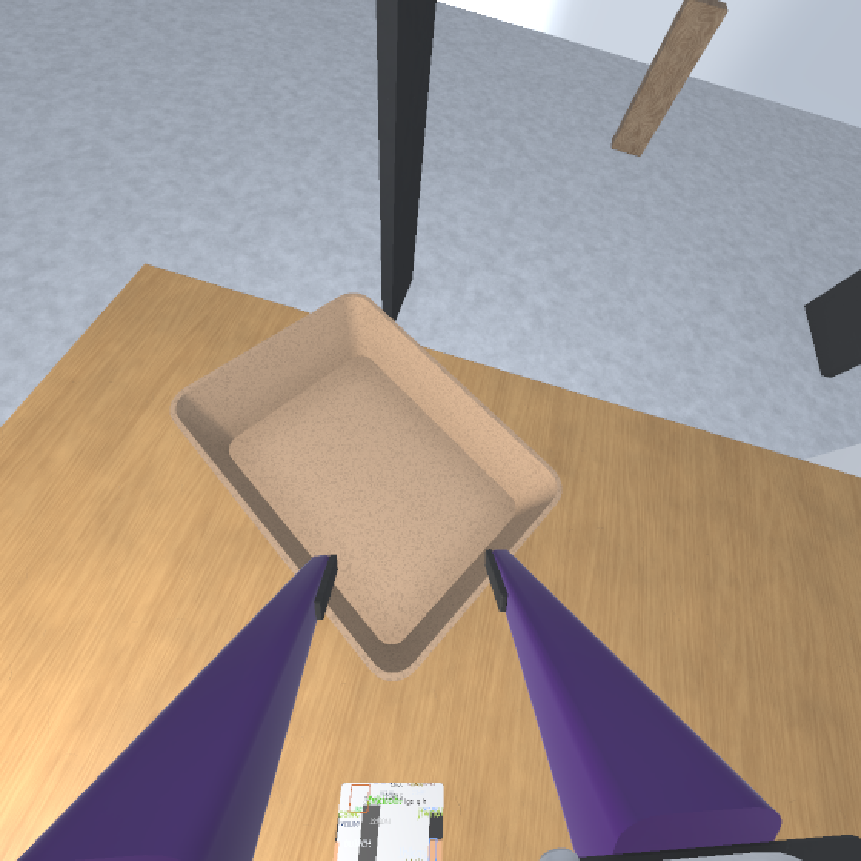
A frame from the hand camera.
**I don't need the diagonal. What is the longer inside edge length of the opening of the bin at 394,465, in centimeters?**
28 centimetres.

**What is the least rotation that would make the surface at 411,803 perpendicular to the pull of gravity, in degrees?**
0 degrees.

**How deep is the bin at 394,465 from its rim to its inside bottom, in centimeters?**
10 centimetres.

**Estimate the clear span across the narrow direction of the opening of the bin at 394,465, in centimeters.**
20 centimetres.

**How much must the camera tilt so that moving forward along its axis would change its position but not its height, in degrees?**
66 degrees.

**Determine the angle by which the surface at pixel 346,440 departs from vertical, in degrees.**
90 degrees.

